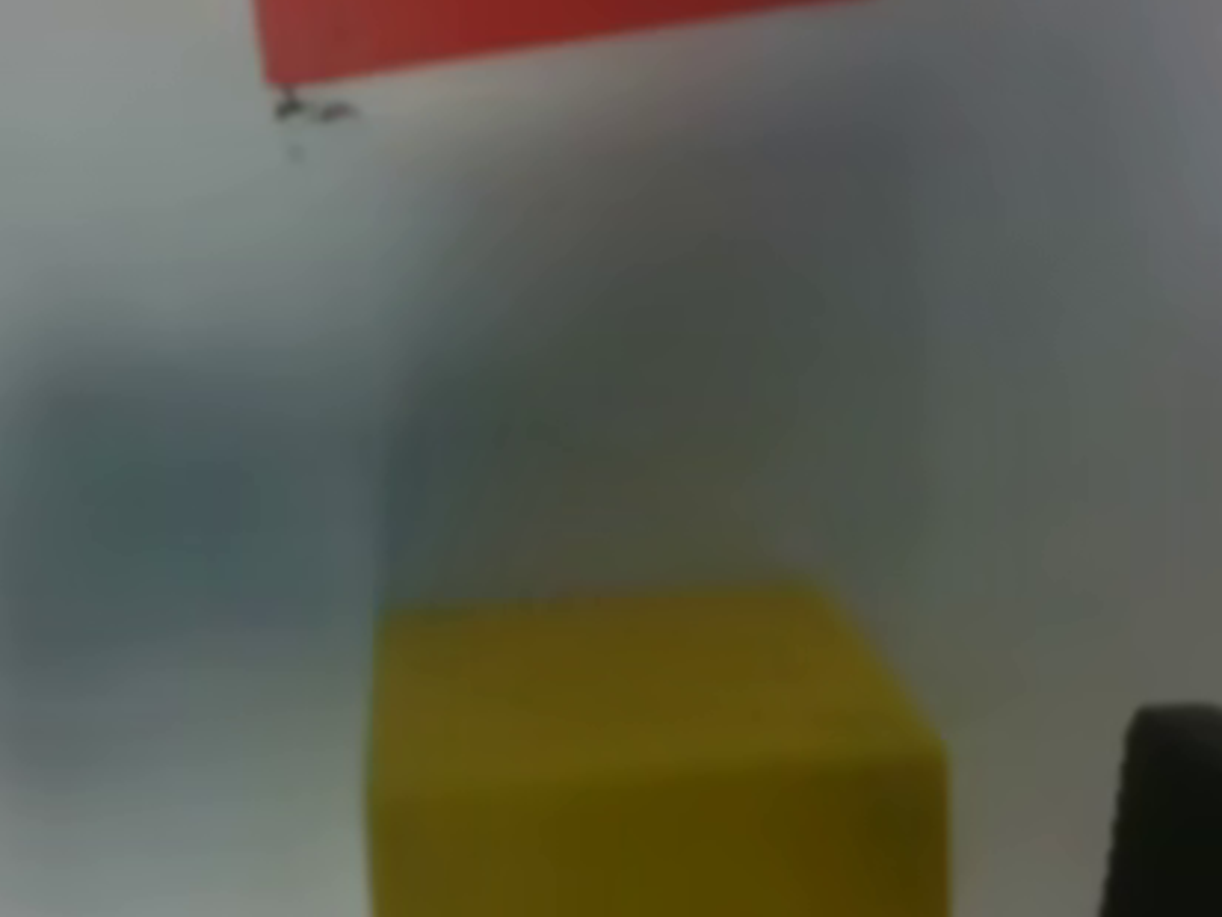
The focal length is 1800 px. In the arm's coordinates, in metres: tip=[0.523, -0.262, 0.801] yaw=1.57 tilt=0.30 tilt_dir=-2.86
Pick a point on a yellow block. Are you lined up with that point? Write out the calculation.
Yellow block: at (658, 811)
Where the gripper would land: (418, 787)
Offset right in the image ≈ 0.016 m
Offset up in the image ≈ -0.001 m
Image right, in the arm's axes = (cos(yaw), sin(yaw)) = (cos(1.57), sin(1.57)) = (0.001, 1.000)
Image up, in the arm's axes = (-sin(yaw), cos(yaw)) = (-1.000, 0.001)
Move = offset right * image right + offset up * image up = 0.016 * (0.001, 1.000) + (-0.001) * (-1.000, 0.001) = (0.001, 0.016) m
Goal = tip + move = (0.523, -0.262) + (0.001, 0.016) = (0.524, -0.246) m
Length of the move = sqrt(0.001^2 + 0.016^2) = 0.016 m
Lined up (within 0.02 m)? 0.016 < 0.02, so yes
